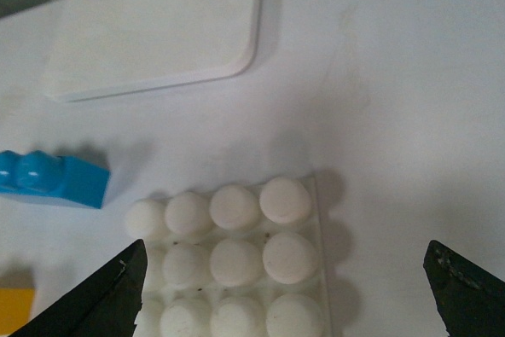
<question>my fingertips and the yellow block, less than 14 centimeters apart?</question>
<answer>no</answer>
